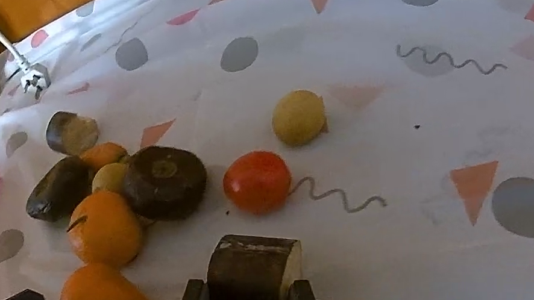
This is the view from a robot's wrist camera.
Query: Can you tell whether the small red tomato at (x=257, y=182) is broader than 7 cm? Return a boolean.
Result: false
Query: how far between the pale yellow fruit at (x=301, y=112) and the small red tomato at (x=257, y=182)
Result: 4.4 cm
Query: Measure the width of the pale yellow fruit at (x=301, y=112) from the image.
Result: 2.7 cm
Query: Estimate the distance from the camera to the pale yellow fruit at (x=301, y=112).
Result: 17.8 cm
